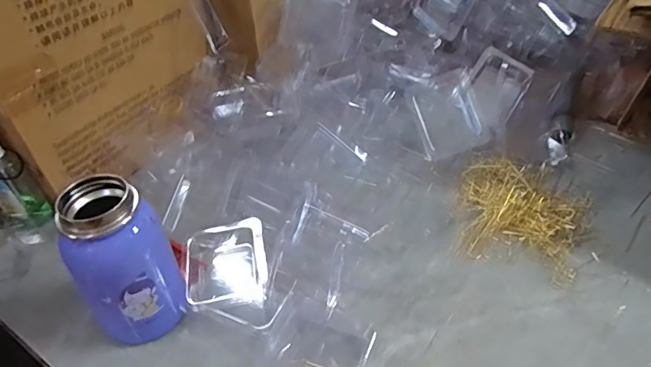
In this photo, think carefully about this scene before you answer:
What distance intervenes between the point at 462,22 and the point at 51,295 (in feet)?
1.950

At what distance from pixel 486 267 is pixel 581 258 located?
8.9cm

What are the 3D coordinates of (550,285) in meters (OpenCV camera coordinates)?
(0.207, 0.094, 0.435)

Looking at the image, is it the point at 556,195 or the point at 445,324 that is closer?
the point at 445,324

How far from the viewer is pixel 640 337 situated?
39.5cm

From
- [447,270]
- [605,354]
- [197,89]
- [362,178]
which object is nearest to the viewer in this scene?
[605,354]

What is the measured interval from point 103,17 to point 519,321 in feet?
1.668

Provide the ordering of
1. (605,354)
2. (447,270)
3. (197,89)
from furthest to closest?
(197,89)
(447,270)
(605,354)

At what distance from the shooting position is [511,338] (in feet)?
1.311

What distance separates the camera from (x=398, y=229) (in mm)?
497

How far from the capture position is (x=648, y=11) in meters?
0.404

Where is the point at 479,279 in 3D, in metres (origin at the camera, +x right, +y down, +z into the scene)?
(0.145, 0.091, 0.447)

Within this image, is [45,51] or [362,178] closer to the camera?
[45,51]

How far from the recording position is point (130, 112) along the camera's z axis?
1.848 feet

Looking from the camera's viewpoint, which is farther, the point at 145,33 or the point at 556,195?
the point at 145,33

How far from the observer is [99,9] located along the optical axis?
491mm

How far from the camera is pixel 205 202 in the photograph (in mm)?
530

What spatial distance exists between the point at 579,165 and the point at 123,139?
550mm

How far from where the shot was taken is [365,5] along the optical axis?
61.0 cm

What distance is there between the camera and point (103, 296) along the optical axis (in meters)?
0.357

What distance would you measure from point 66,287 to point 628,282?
20.97 inches

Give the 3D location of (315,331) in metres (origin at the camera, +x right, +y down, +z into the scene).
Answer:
(-0.008, 0.128, 0.407)
